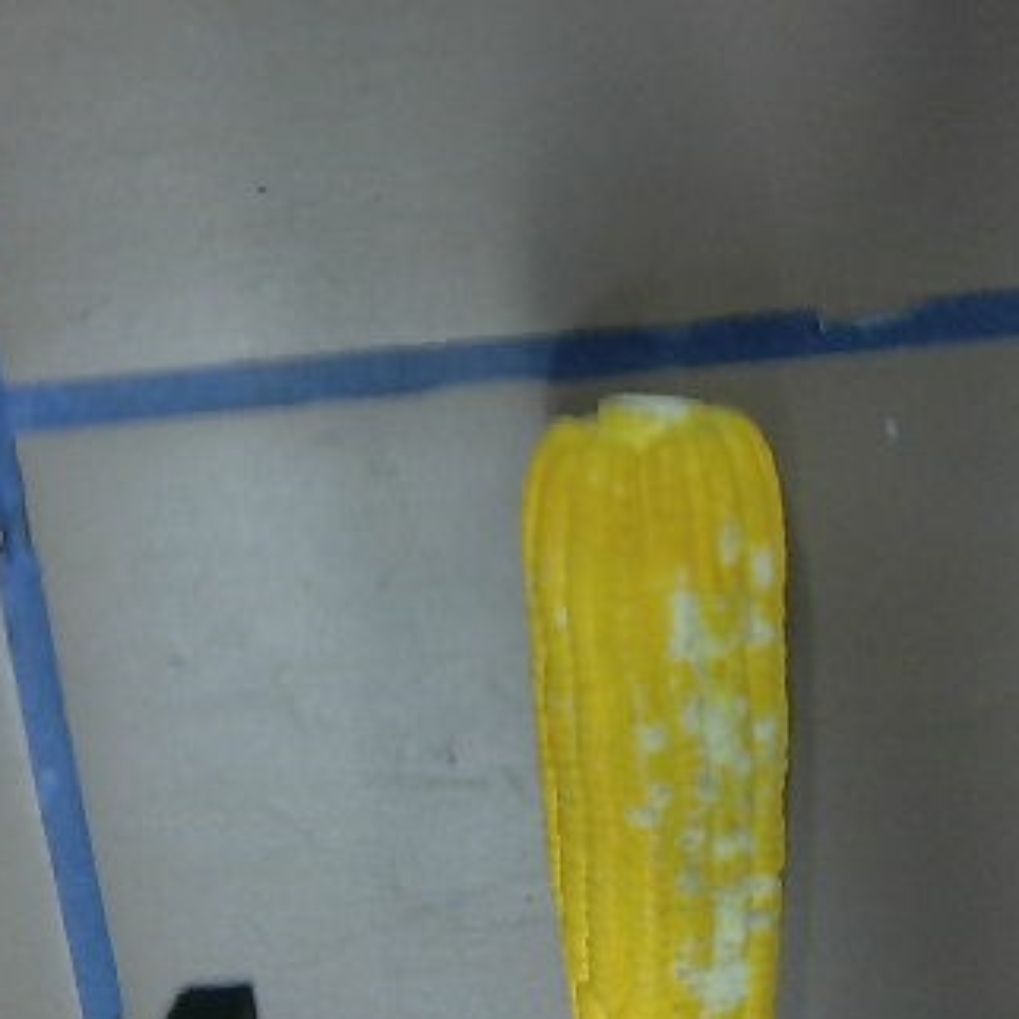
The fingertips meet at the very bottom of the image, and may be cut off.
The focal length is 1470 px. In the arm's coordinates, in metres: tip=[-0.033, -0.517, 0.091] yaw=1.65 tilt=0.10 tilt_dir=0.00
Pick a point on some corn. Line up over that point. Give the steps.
Corn: pixel (653, 514)
Spot straight below the gripper: (657, 668)
Offset right in the image ≈ -0.001 m
Offset up in the image ≈ 0.028 m
Image right, in the arm's axes = (cos(yaw), sin(yaw)) = (cos(1.65), sin(1.65)) = (-0.079, 0.997)
Image up, in the arm's axes = (-sin(yaw), cos(yaw)) = (-0.997, -0.079)
Move = offset right · image right + offset up · image up = -0.001 · (-0.079, 0.997) + 0.028 · (-0.997, -0.079) = (-0.028, -0.003) m
Target = tip + move = (-0.033, -0.517) + (-0.028, -0.003) = (-0.061, -0.520) m
Length of the move = √((-0.028)² + (-0.003)²) = 0.028 m
Already lined up (within 0.02 m)? 0.028 ≥ 0.02, so no
